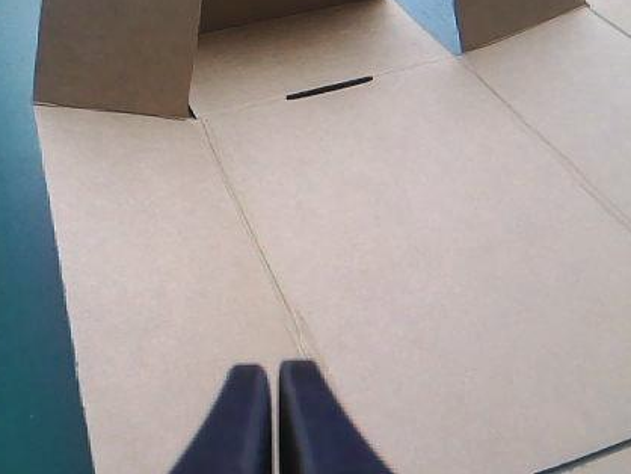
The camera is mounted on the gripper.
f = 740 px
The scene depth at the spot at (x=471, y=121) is 463 mm.
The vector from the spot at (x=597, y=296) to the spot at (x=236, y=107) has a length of 244 mm.
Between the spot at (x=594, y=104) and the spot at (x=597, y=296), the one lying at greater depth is the spot at (x=594, y=104).
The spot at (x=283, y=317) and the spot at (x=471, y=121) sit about 191 mm from each other.
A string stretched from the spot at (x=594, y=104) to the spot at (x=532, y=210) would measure 111 mm.
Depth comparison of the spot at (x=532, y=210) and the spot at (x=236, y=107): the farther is the spot at (x=236, y=107).
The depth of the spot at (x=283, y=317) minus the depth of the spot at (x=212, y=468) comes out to 267 mm.
